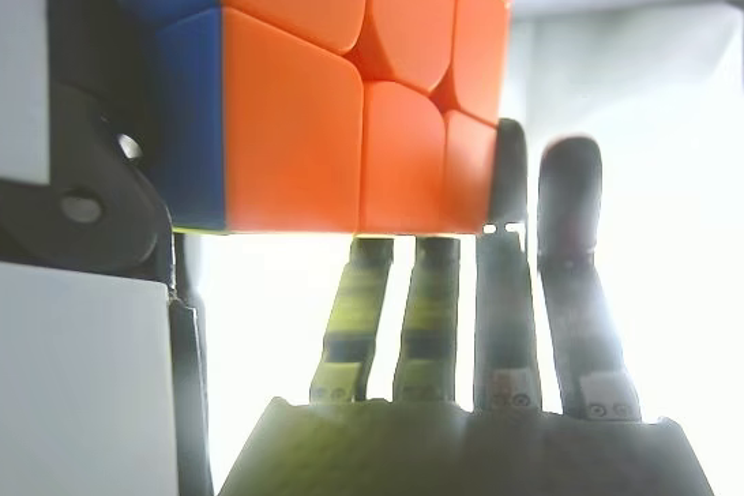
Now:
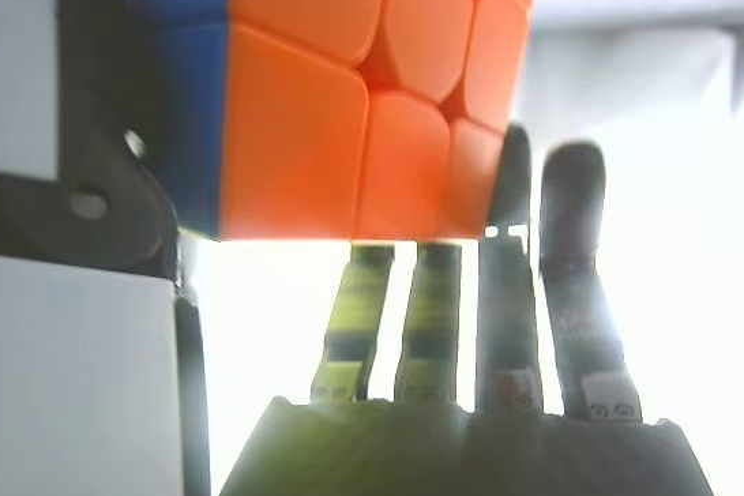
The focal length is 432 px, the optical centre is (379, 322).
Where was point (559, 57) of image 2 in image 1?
[562, 41]
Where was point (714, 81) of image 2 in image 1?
[725, 58]
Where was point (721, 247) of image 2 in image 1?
[734, 231]
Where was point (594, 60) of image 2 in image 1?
[598, 42]
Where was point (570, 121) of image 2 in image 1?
[573, 107]
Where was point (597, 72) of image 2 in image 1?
[601, 55]
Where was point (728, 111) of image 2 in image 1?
[739, 92]
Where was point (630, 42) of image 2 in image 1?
[634, 23]
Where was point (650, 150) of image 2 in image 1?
[658, 133]
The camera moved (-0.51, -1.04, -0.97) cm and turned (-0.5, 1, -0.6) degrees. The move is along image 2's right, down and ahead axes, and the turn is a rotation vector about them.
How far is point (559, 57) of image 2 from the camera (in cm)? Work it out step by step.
Same point in image 1: (562, 41)
Lens distortion: too large to triangulate
Depth: about 36.7 cm
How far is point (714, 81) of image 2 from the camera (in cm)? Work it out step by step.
Same point in image 1: (725, 58)
Lens distortion: too large to triangulate
Depth: about 32.1 cm
